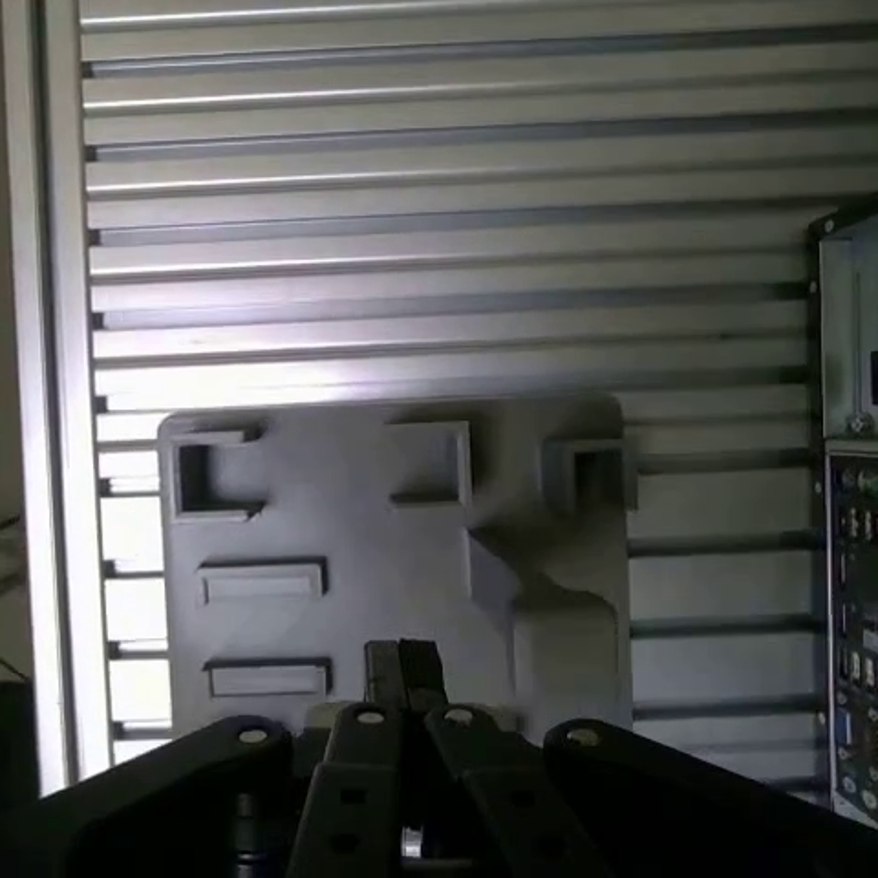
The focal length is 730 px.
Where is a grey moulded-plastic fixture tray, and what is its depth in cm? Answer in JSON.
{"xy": [330, 529], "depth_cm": 33.6}
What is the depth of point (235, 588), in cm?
33.1
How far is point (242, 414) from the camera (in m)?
0.339
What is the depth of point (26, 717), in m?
1.172
